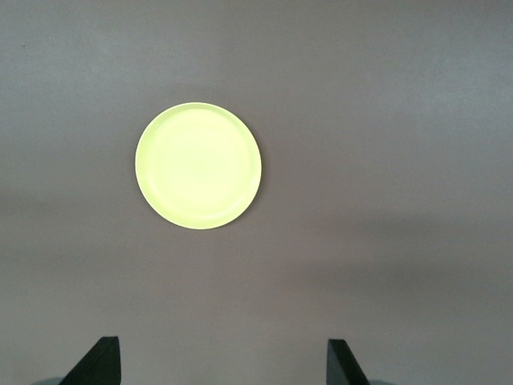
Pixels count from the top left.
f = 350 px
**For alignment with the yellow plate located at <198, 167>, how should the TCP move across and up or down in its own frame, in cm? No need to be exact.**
6 cm left / 9 cm up

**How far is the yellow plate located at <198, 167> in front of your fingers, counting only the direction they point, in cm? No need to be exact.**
38 cm

